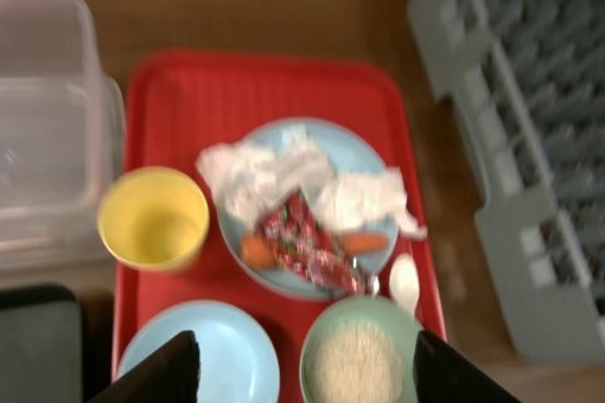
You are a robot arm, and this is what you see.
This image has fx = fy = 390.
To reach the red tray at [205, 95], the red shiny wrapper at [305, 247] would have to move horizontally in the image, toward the left.
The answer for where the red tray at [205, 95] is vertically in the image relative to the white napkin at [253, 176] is up.
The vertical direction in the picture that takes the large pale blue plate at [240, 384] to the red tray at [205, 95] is up.
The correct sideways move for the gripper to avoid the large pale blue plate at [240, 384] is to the right.
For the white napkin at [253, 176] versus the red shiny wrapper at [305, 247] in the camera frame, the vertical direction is up.
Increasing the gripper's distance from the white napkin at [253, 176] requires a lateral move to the right.
